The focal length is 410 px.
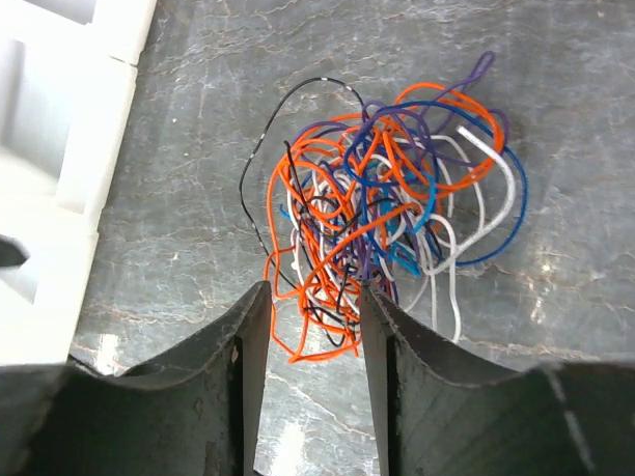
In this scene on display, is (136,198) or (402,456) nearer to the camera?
(402,456)

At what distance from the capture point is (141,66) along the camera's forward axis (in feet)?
0.959

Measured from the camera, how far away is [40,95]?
1.111ft

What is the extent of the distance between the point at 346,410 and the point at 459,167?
15.6 cm

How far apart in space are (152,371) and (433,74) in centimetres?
19.7

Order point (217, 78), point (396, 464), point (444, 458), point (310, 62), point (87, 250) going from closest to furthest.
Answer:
point (444, 458), point (396, 464), point (310, 62), point (217, 78), point (87, 250)

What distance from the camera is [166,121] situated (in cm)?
28.7

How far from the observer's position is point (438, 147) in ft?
0.691

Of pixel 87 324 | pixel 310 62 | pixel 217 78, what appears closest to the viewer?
pixel 310 62

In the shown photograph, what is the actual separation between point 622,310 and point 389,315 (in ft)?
0.465

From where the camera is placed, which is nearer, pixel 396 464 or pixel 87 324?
pixel 396 464

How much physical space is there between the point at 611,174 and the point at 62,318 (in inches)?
14.03

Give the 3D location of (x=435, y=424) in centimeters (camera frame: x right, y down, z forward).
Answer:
(1.6, 2.6, 5.5)

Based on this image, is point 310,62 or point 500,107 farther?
point 310,62

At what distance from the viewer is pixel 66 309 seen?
299 mm

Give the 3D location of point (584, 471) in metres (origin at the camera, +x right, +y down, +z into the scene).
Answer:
(0.020, 0.018, 0.030)

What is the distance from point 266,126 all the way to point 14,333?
26.0 centimetres

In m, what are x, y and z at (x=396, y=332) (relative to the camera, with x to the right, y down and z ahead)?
(0.019, 0.022, 0.096)

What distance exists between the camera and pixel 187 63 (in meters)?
0.275

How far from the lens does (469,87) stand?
0.202 metres

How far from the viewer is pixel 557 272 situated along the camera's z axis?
7.56 inches

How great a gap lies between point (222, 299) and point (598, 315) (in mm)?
216

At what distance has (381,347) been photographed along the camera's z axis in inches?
3.76
